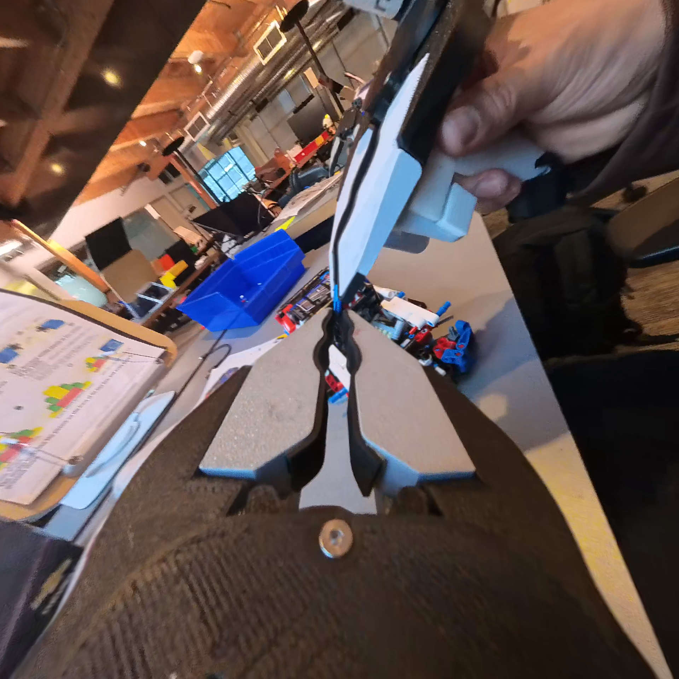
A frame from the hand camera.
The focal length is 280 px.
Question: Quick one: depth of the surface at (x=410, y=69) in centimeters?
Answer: 12.9

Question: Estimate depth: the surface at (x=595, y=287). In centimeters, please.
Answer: 65.2

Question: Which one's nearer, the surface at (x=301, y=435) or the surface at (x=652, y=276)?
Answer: surface at (x=301, y=435)

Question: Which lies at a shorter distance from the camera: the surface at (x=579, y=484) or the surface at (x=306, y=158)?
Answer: surface at (x=579, y=484)

